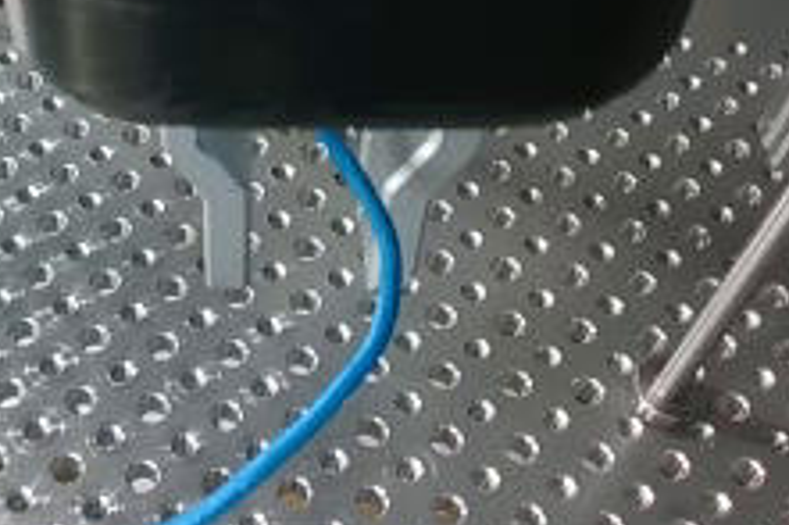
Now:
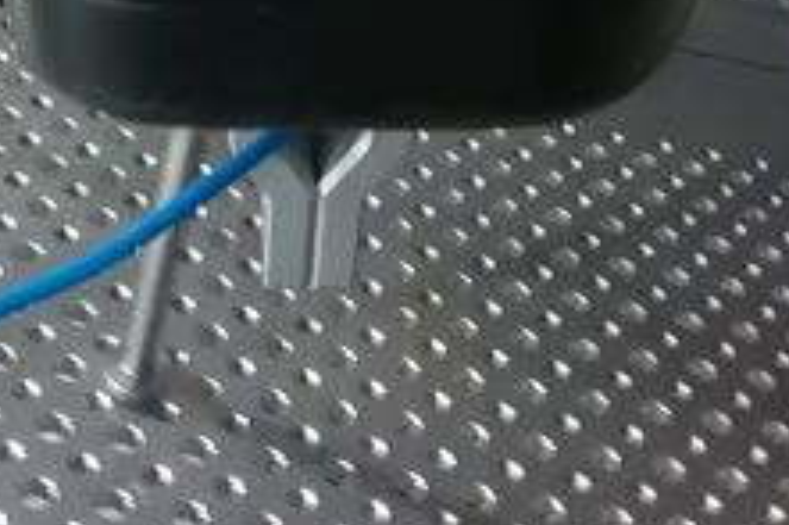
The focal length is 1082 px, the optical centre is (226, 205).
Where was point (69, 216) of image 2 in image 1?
[534, 225]
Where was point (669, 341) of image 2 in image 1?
out of view
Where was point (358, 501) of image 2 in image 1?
out of view
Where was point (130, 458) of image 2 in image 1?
[679, 484]
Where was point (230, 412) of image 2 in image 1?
[762, 427]
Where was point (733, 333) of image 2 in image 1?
out of view
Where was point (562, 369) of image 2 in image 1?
out of view
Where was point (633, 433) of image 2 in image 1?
out of view
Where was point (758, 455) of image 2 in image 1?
out of view
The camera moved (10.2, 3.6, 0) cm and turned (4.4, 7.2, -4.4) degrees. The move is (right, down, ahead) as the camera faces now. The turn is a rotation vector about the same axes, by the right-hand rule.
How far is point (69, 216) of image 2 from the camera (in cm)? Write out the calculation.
Match in image 1: (534, 225)
Lens distortion: small
With the camera's turn undone = (534, 225) rotated by (-4.4, -7.2, 4.4) degrees = (387, 325)
Shift in x = 387 - 69 = 318 px
Pixels from centre = 387 - 226 = 161 px
Depth = (focal length * move right - pixels from centre * move ahead) / shift = (1082 * 10.2 - 161 * 0) / 318 = (11036.4 - 0) / 318 = 11036.4 / 318 = 34.7 cm
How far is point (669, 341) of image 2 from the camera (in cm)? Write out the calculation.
Match in image 1: out of view, so can't triangulate
Estimated depth: about 36.3 cm
